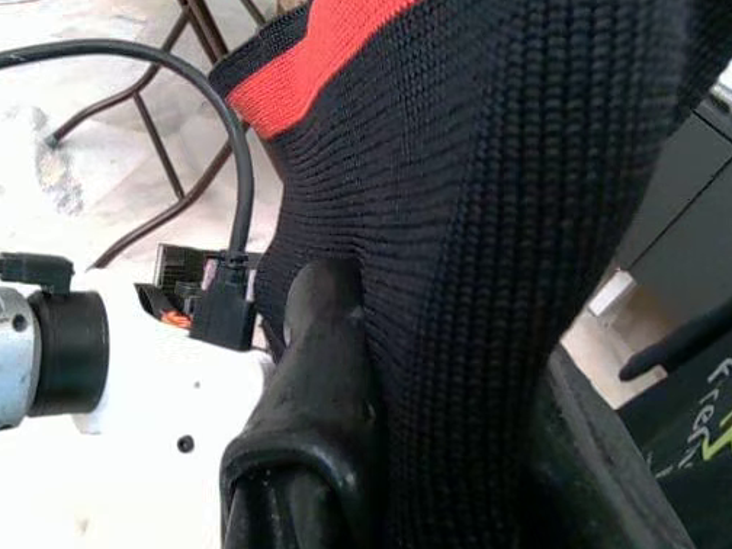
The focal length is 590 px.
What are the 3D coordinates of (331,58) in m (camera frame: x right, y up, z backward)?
(-0.005, 0.033, -0.088)

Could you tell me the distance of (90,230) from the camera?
3.772 ft

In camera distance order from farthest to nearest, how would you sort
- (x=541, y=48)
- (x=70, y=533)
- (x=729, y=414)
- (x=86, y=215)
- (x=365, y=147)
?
(x=86, y=215), (x=70, y=533), (x=729, y=414), (x=365, y=147), (x=541, y=48)

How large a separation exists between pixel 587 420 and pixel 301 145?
72 millimetres

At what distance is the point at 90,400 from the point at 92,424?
1.4 cm

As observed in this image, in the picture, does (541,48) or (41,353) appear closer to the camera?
(541,48)

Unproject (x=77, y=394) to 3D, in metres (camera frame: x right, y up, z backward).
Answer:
(-0.109, -0.045, -0.220)

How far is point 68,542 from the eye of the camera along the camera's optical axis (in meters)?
0.843

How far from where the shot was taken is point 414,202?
2.50 inches

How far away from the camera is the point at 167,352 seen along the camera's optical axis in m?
0.223

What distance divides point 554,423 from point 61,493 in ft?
3.257

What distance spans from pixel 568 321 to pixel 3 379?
0.210m

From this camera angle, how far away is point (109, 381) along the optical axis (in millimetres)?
222

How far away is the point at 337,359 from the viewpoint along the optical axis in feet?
0.216

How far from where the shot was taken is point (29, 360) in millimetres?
209

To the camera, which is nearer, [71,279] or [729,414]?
[71,279]

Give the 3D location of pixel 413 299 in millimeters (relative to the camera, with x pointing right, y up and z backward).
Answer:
(5, -2, -61)

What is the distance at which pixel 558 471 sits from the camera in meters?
0.059

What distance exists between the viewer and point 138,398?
0.222 m

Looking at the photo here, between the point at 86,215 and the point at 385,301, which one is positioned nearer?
the point at 385,301

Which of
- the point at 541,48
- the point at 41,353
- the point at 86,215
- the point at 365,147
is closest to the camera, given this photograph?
the point at 541,48

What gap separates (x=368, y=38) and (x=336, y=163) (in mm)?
24

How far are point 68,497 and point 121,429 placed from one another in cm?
78.6
